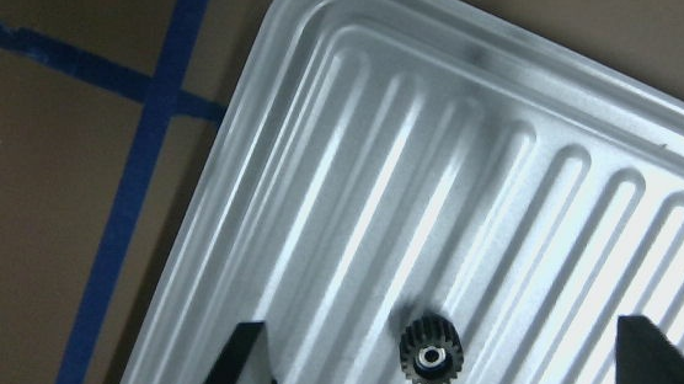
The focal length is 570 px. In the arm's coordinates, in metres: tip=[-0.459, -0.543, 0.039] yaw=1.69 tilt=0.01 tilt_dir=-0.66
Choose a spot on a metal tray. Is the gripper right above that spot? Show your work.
Metal tray: at (420, 156)
Going straight down, the gripper lands at: (431, 278)
Gap right in the image ~ -0.004 m
Gap up in the image ~ 0.044 m
Image right, in the arm's axes = (cos(yaw), sin(yaw)) = (cos(1.69), sin(1.69)) = (-0.119, 0.993)
Image up, in the arm's axes = (-sin(yaw), cos(yaw)) = (-0.993, -0.119)
Move = gap right * image right + gap up * image up = -0.004 * (-0.119, 0.993) + 0.044 * (-0.993, -0.119) = (-0.043, -0.009) m
Target = tip + move = (-0.459, -0.543) + (-0.043, -0.009) = (-0.502, -0.552) m
Length of the move = sqrt((-0.043)**2 + (-0.009)**2) = 0.044 m
Lined up (within 0.02 m)? 0.044 >= 0.02, so no
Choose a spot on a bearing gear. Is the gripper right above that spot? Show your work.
Bearing gear: at (431, 347)
Going straight down, the gripper lands at: (431, 278)
Gap right in the image ~ -0.002 m
Gap up in the image ~ -0.021 m
Image right, in the arm's axes = (cos(yaw), sin(yaw)) = (cos(1.69), sin(1.69)) = (-0.119, 0.993)
Image up, in the arm's axes = (-sin(yaw), cos(yaw)) = (-0.993, -0.119)
Move = gap right * image right + gap up * image up = -0.002 * (-0.119, 0.993) + (-0.021) * (-0.993, -0.119) = (0.021, 0.001) m
Target = tip + move = (-0.459, -0.543) + (0.021, 0.001) = (-0.438, -0.542) m
Length of the move = sqrt(0.021**2 + 0.001**2) = 0.021 m
Lined up (within 0.02 m)? 0.021 >= 0.02, so no
